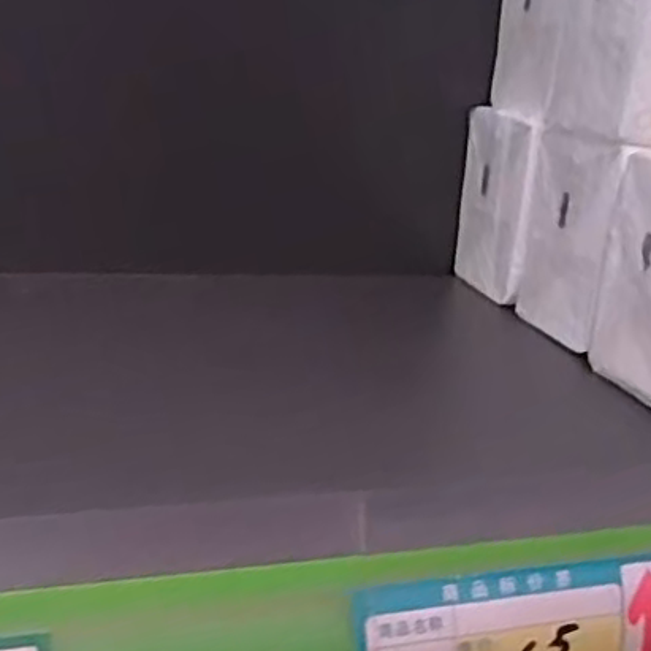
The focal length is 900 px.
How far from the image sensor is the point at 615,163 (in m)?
0.340

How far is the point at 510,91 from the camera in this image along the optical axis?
1.394 feet

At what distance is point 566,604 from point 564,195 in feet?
0.656

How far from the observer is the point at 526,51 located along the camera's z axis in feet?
1.346

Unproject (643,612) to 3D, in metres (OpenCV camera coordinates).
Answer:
(0.084, 0.075, 0.229)

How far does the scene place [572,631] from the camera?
8.79 inches

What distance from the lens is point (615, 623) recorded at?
0.742 feet

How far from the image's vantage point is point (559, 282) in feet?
1.239

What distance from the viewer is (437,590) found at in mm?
215

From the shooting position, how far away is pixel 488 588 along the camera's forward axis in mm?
218

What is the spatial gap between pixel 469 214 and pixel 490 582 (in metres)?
0.264

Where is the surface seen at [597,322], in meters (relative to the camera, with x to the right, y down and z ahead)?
(0.109, -0.001, 0.352)

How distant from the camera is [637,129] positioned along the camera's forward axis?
332 millimetres

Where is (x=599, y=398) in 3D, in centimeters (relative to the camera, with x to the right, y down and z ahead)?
(10.9, 2.9, 34.8)

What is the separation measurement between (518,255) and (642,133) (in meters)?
0.093
